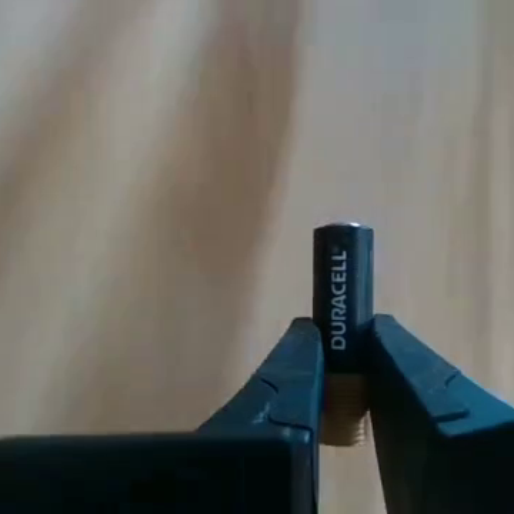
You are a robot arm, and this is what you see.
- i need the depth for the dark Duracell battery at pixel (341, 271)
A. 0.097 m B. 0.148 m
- A
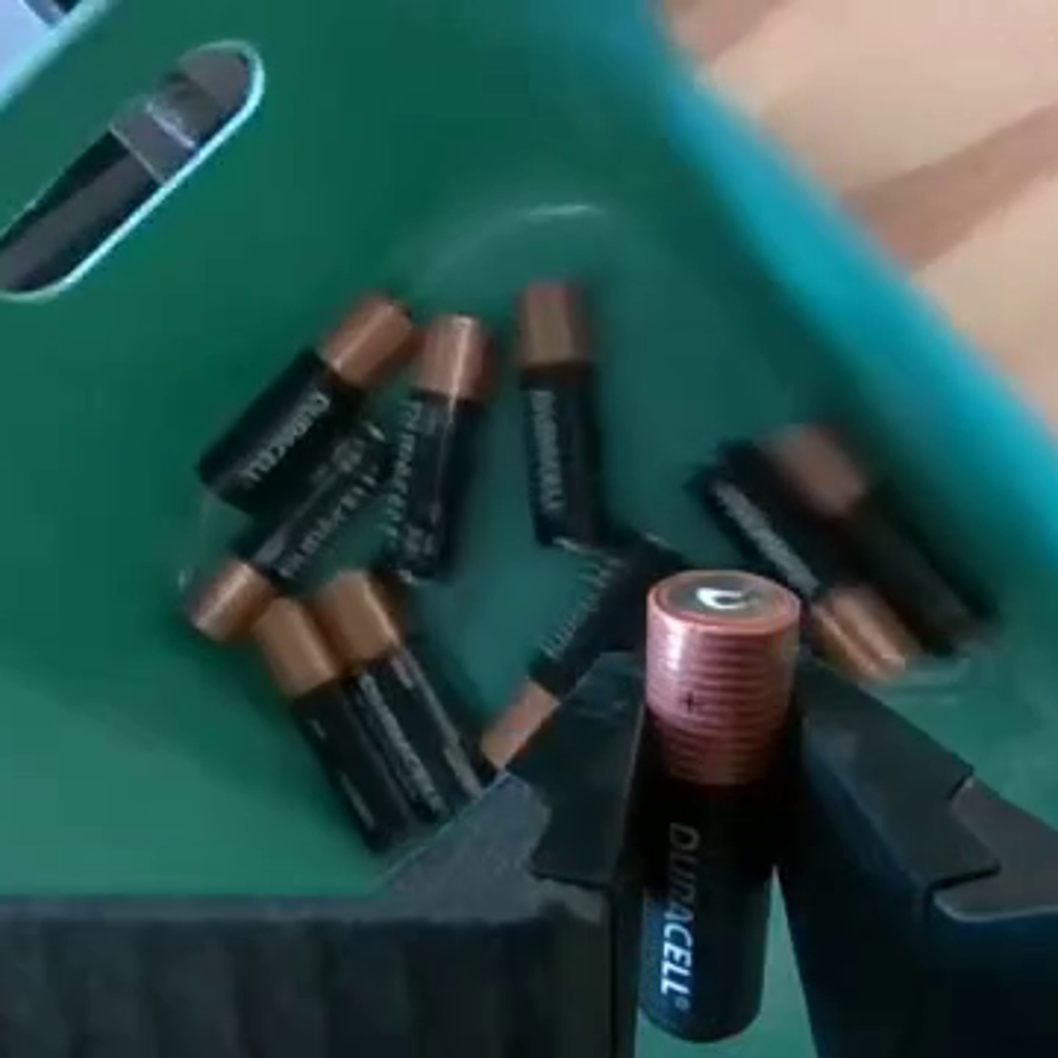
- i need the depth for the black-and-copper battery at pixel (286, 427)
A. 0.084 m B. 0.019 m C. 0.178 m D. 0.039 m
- C
